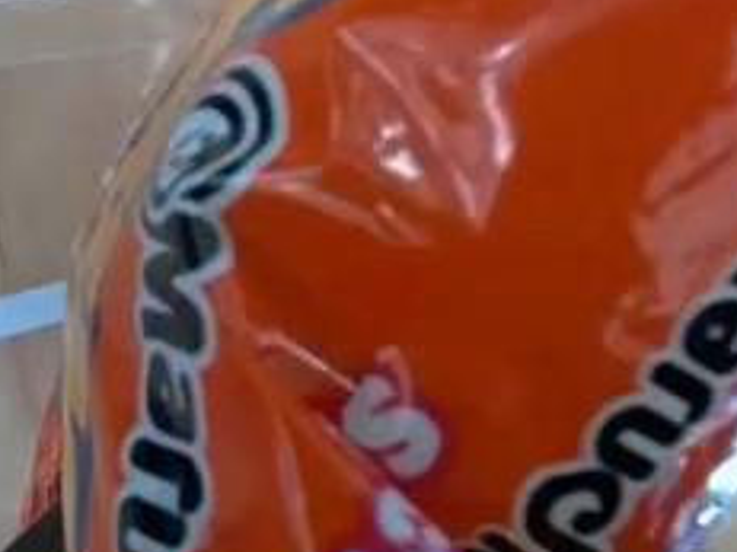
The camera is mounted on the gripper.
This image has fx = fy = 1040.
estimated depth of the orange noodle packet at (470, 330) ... 0.061 m
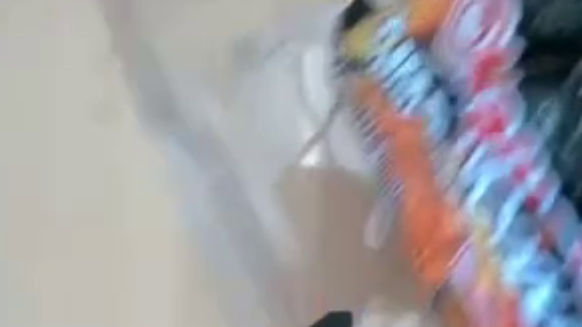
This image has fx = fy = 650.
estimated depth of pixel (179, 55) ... 0.231 m
